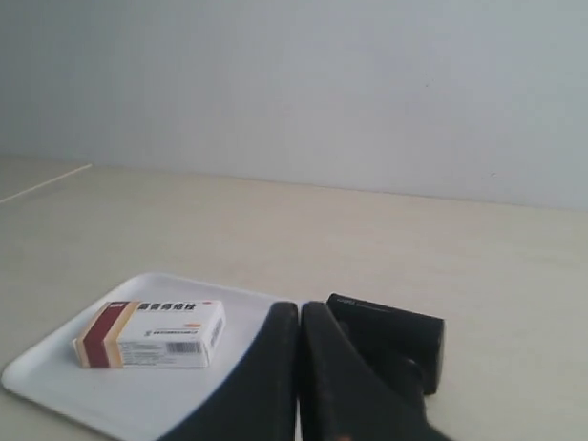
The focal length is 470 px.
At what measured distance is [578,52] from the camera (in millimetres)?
530

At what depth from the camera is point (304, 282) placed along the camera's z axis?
542 millimetres

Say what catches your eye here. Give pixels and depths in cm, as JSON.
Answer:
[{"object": "scanner", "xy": [398, 333], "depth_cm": 36.1}, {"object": "tray", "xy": [50, 378], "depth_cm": 44.5}, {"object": "medicine box", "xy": [150, 333], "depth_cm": 43.5}]

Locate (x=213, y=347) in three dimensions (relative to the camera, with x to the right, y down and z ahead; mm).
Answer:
(-75, 118, 444)

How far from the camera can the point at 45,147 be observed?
112.6 centimetres

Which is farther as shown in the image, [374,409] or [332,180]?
[332,180]

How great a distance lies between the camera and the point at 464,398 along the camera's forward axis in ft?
1.22

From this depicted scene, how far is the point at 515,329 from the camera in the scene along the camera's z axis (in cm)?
43.5

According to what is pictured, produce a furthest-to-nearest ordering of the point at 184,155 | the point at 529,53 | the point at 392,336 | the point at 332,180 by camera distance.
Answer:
1. the point at 184,155
2. the point at 332,180
3. the point at 529,53
4. the point at 392,336

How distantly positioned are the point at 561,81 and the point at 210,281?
479 millimetres

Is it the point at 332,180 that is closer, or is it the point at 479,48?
the point at 479,48

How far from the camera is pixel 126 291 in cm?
56.5

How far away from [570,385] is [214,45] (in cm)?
66.6

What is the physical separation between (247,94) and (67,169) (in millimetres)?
502

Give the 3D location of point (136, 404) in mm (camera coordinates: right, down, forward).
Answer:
(-132, 154, 405)

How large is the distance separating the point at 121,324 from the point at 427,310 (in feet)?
0.97

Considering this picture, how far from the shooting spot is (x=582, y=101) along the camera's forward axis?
553 mm

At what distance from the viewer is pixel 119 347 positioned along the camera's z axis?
0.43 metres
